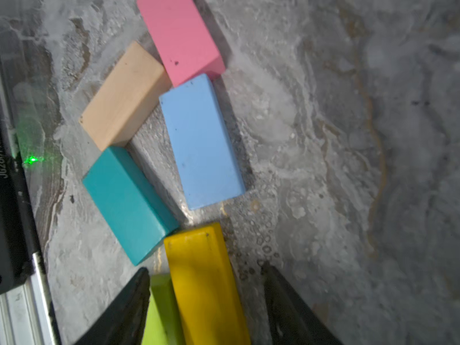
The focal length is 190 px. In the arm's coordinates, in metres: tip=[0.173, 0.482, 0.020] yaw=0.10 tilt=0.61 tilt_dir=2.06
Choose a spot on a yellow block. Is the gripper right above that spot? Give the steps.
Yellow block: pixel (203, 283)
Spot straight below the gripper: (208, 278)
Gap right in the image ~ -0.001 m
Gap up in the image ~ 0.000 m
Image right, in the arm's axes = (cos(yaw), sin(yaw)) = (cos(0.10), sin(0.10)) = (0.995, 0.100)
Image up, in the arm's axes = (-sin(yaw), cos(yaw)) = (-0.100, 0.995)
Move = gap right * image right + gap up * image up = -0.001 * (0.995, 0.100) + 0.000 * (-0.100, 0.995) = (-0.001, 0.000) m
Target = tip + move = (0.173, 0.482) + (-0.001, 0.000) = (0.172, 0.482) m
Distance to move = sqrt((-0.001)**2 + 0.000**2) = 0.001 m
Lined up (within 0.02 m)? 0.001 < 0.02, so yes
